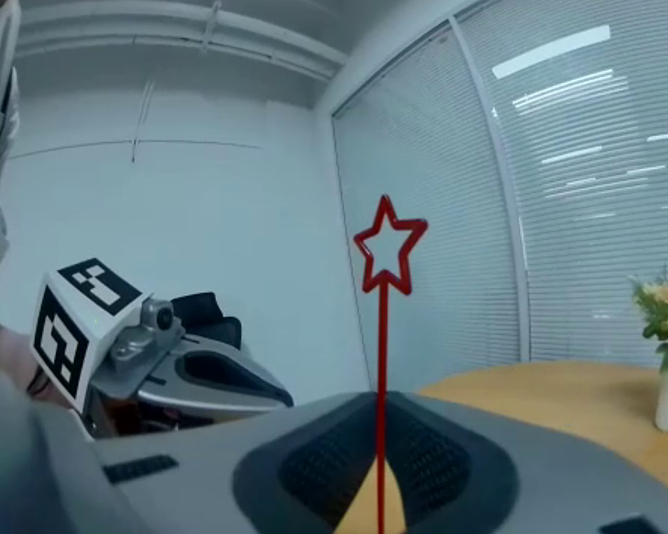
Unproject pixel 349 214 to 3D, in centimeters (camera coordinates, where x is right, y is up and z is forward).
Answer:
(10.0, 36.3, 156.9)

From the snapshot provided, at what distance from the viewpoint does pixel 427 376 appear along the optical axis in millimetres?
1132

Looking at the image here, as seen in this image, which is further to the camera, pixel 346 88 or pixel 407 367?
pixel 346 88

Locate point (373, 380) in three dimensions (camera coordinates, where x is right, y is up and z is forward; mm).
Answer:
(282, -881, 1615)

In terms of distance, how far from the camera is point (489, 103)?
27.87 inches

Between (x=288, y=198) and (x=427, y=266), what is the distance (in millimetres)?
1126

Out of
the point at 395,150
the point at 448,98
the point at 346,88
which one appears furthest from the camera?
the point at 346,88

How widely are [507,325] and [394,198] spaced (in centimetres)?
87.1

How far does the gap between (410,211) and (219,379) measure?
114.8 cm

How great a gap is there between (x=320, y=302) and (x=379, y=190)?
90.2 centimetres

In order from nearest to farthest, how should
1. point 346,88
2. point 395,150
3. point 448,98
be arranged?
point 448,98 → point 395,150 → point 346,88

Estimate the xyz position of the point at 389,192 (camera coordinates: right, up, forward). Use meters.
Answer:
(0.309, 0.431, 1.244)

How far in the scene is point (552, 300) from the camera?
60.1 cm

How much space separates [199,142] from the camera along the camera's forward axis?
4.596ft

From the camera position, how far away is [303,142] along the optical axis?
1785 millimetres

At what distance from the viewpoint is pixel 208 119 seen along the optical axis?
56.44 inches

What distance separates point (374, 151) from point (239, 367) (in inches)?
55.86

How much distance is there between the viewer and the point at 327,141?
1690 millimetres

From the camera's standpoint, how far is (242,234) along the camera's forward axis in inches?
58.99

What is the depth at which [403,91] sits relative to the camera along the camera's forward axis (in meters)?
1.081

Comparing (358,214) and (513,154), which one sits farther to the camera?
(358,214)

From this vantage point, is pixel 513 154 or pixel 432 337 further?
pixel 432 337

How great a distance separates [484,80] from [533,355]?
120.7cm
